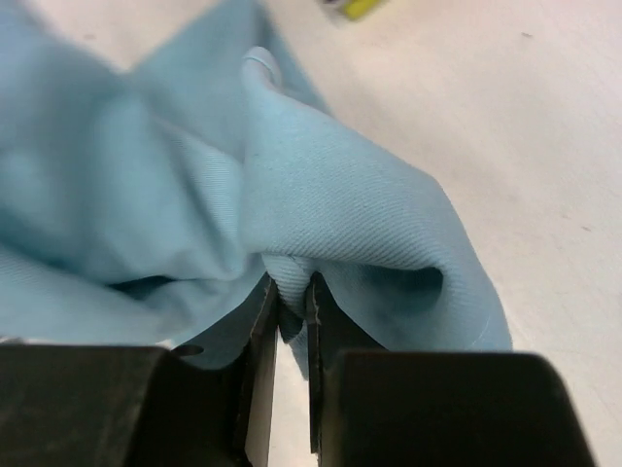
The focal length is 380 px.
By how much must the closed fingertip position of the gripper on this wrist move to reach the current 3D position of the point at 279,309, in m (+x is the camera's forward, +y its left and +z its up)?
(-0.020, 0.004, -0.007)

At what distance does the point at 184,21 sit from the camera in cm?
36.2

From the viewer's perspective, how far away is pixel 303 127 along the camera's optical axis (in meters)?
0.144

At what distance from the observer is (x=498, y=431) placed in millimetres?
29

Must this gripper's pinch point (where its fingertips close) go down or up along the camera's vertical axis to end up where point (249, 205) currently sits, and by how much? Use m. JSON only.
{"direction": "up", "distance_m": 0.029}

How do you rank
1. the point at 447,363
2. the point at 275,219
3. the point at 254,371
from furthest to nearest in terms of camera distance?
the point at 275,219
the point at 254,371
the point at 447,363

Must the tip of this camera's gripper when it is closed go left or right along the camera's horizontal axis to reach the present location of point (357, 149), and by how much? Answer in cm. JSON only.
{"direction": "right", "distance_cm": 2.3}

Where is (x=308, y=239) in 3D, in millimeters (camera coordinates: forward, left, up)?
(138, 1, 0)

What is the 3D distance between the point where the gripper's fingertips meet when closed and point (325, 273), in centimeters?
1.3

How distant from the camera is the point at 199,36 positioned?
242 mm

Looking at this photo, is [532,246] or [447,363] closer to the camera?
[447,363]

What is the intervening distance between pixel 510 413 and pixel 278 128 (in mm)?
131

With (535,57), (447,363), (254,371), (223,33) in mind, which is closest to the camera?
(447,363)

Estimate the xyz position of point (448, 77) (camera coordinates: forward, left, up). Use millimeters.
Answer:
(300, -109, 128)

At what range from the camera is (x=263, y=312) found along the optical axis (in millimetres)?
101

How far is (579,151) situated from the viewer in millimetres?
274

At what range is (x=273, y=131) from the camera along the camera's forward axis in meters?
0.145

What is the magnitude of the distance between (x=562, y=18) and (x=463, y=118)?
0.331 feet

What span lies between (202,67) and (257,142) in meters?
0.130

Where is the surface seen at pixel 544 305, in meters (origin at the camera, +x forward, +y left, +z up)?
(0.272, -0.168, -0.048)

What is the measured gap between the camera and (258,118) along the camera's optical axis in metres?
0.148

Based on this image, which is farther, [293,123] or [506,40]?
[506,40]

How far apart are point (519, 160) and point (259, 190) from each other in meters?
0.228

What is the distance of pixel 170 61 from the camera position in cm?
24.5

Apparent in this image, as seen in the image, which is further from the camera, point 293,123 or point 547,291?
point 547,291

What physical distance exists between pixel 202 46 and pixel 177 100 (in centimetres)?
3.8

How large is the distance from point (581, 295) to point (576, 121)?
0.127 metres
